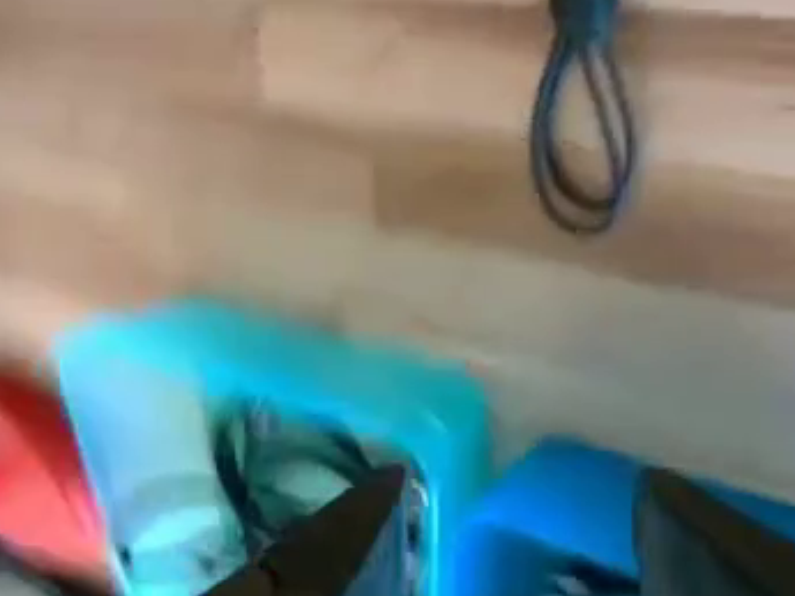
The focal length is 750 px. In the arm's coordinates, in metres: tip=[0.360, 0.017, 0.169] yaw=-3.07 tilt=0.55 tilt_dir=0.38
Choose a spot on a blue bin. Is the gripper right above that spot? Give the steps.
Blue bin: pixel (554, 514)
Where the gripper would land: (768, 214)
Error right in the picture ≈ -0.042 m
Error up in the picture ≈ -0.097 m
Picture right, in the arm's axes = (cos(yaw), sin(yaw)) = (cos(-3.07), sin(-3.07)) = (-0.997, -0.072)
Picture up, in the arm's axes = (-sin(yaw), cos(yaw)) = (0.072, -0.997)
Move = error right * picture right + error up * picture up = -0.042 * (-0.997, -0.072) + (-0.097) * (0.072, -0.997) = (0.035, 0.100) m
New position = tip + move = (0.360, 0.017) + (0.035, 0.100) = (0.395, 0.117) m
Distance to move = sqrt(0.035^2 + 0.100^2) = 0.106 m
Lined up (within 0.02 m)? 0.106 >= 0.02, so no
